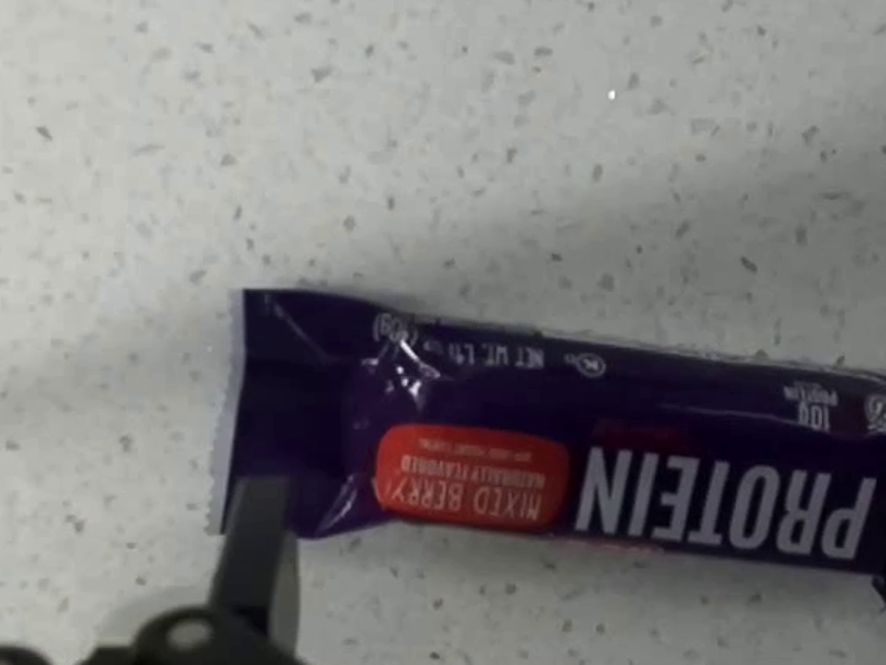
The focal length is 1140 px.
**what move in the camera's directions, left/right, up/down and forward/back, gets the purple mixed-berry chewy bar at column 429, row 419 to where the red label at column 478, row 478 is?**
0.9 centimeters right, then 1.1 centimeters down, then 0.2 centimeters forward

**Is the red label less than 0.8 centimeters wide? Reply YES or NO.**
NO

